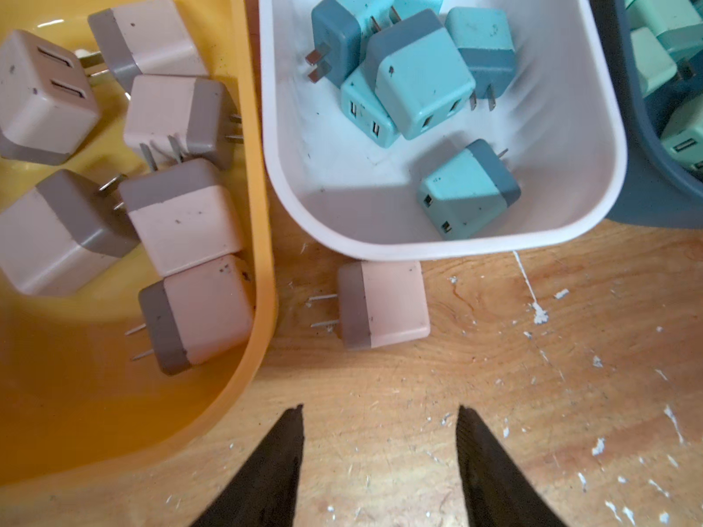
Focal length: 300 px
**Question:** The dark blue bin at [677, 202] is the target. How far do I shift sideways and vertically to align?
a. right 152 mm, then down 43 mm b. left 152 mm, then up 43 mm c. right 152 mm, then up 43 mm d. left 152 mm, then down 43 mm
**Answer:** c

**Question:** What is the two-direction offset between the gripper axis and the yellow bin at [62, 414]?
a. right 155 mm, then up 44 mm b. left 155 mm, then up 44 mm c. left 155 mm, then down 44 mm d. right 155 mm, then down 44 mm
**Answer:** c

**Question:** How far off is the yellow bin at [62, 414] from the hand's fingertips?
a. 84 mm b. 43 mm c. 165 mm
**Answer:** c

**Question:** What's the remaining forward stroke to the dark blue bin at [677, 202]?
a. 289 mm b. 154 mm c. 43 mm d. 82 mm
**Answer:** d

